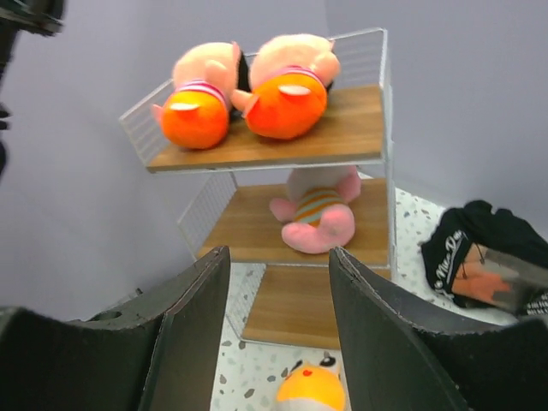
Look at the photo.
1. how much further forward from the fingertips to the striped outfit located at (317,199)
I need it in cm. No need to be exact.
22 cm
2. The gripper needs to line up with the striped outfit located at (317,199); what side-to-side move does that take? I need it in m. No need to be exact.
0.05 m to the right
